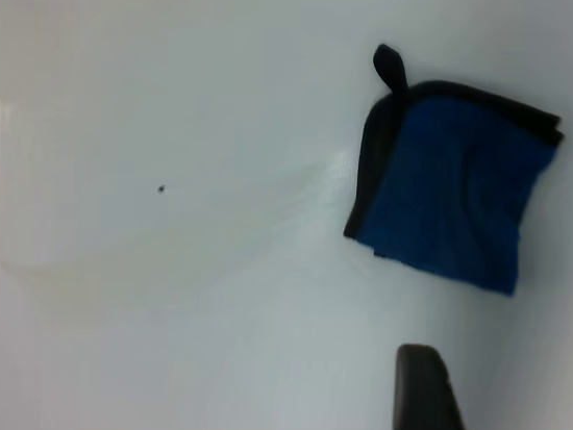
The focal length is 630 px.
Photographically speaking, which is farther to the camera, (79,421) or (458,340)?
(79,421)

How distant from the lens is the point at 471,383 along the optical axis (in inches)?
15.69

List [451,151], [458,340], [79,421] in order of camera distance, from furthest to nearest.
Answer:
1. [79,421]
2. [458,340]
3. [451,151]

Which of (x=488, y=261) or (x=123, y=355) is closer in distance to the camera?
(x=488, y=261)

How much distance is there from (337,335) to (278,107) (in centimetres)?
14.8

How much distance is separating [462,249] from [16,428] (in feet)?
1.061

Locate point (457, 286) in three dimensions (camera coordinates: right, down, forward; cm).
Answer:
(10.4, 4.4, 38.5)

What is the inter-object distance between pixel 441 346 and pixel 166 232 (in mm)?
185

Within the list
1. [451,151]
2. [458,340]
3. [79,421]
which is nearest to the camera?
[451,151]

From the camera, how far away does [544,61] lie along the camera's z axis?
0.347 m

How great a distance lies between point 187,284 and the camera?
15.90 inches

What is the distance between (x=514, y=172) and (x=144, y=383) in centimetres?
26.9

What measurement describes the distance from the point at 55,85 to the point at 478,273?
273mm

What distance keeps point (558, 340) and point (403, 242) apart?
11.4 cm

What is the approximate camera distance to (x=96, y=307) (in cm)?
41.5

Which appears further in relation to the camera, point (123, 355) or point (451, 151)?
point (123, 355)

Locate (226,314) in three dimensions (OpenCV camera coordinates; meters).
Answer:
(-0.038, 0.064, 0.406)

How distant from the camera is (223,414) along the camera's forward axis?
42.4cm

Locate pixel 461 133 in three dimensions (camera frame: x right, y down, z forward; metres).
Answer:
(0.097, -0.045, 0.352)

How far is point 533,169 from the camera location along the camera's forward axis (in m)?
0.354

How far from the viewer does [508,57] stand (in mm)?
349

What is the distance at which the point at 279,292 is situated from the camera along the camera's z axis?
1.307 feet

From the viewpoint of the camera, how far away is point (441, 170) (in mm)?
358
